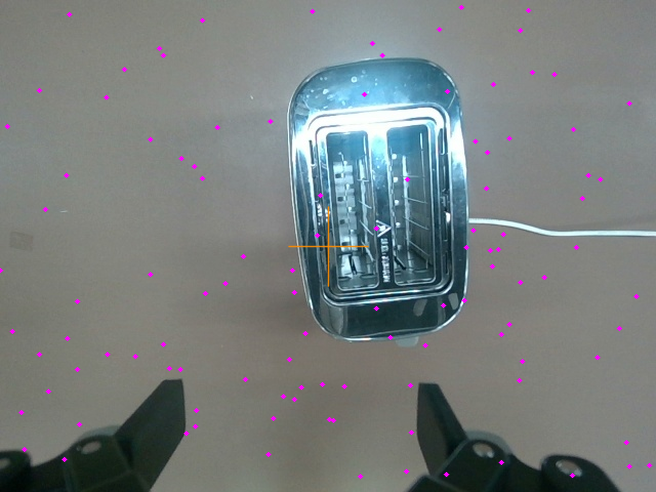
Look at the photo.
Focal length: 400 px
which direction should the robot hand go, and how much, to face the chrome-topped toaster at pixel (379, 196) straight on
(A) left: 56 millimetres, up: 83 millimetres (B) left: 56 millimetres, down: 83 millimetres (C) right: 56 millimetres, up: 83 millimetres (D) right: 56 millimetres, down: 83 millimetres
(C)
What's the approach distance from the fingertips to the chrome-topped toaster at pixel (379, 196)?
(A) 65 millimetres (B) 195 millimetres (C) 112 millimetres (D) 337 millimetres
(B)
